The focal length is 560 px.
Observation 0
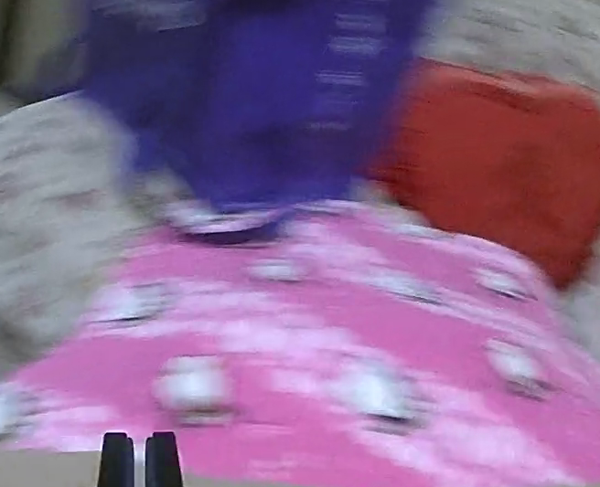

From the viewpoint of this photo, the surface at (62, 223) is forty-four centimetres away.
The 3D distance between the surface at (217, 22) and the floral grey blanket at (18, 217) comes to twenty-four centimetres.
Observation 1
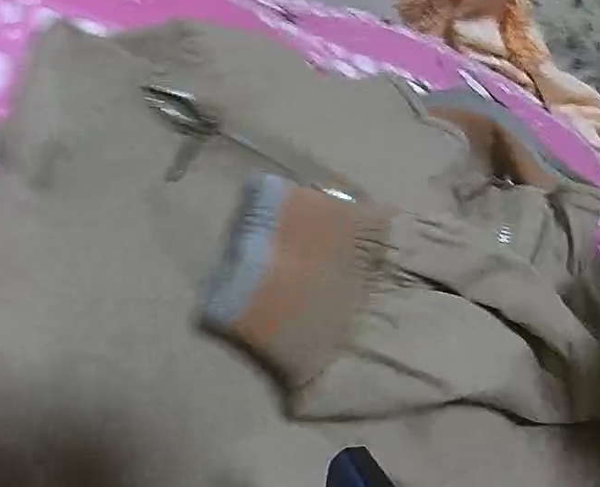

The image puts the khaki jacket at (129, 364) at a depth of seventeen centimetres.
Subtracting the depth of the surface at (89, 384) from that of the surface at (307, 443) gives three centimetres.
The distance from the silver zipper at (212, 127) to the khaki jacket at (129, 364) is ten centimetres.
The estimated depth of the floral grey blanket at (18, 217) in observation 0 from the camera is forty-four centimetres.
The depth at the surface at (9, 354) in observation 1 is fifteen centimetres.
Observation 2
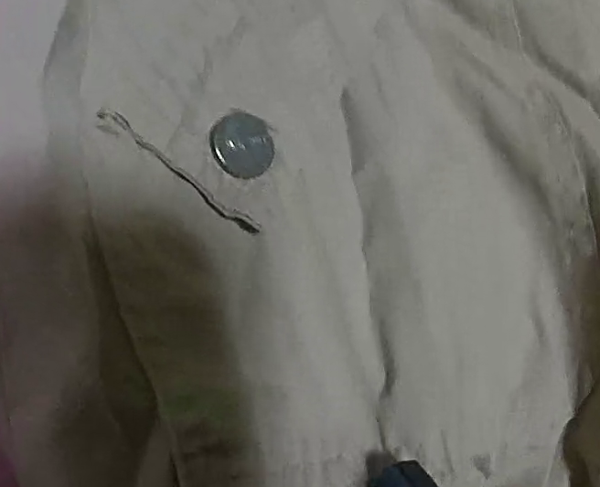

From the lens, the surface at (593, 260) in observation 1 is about twenty-nine centimetres away.
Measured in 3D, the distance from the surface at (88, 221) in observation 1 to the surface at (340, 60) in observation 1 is twenty-five centimetres.
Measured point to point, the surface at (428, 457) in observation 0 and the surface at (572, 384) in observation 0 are twelve centimetres apart.
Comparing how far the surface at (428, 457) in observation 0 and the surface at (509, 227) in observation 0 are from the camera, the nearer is the surface at (428, 457) in observation 0.
